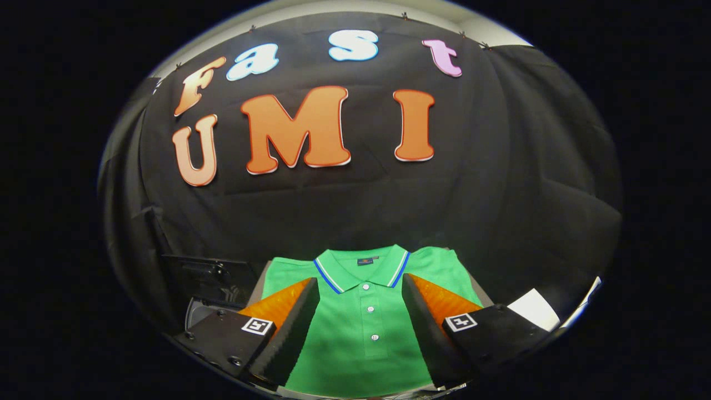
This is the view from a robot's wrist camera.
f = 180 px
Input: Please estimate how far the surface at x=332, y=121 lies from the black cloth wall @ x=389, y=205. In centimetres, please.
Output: 41.9 cm
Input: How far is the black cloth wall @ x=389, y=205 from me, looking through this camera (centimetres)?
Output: 70.4 cm
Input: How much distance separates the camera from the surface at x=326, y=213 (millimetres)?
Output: 670 mm
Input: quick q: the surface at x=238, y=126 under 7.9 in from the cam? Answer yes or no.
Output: no
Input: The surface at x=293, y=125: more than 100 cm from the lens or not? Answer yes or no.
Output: no
